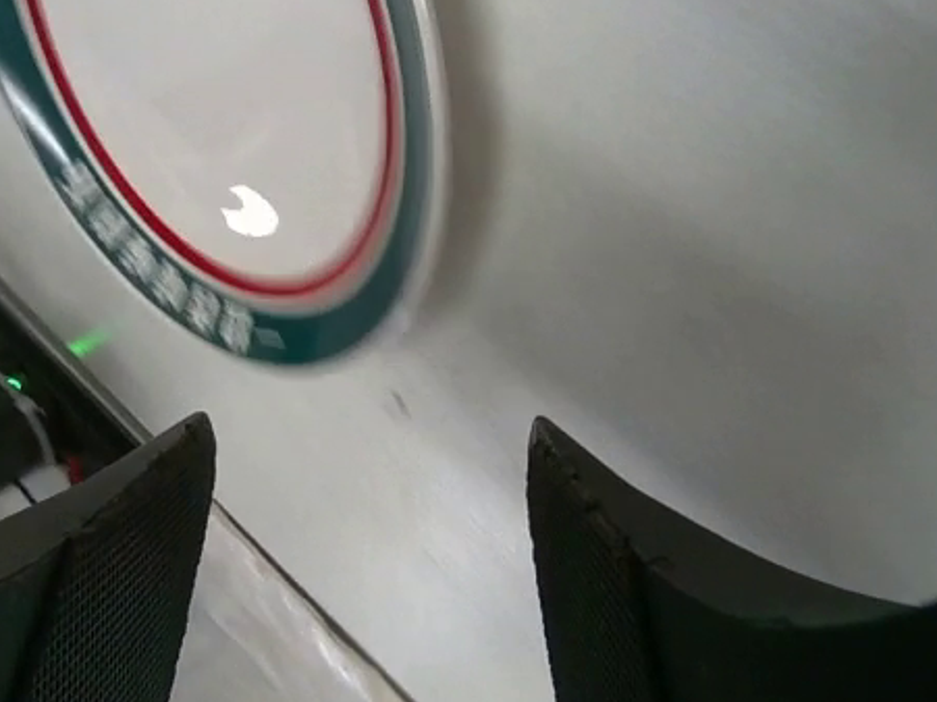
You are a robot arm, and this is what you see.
Query: aim check on the white plate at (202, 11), tolerance 2.4 cm
Reply YES or NO.
Result: NO
Query: Along the direction of approach, how far does the white plate lie ahead of the tips? Reply in plain English.
Result: The remaining forward travel before the fingers are even with the white plate is 10.8 cm.
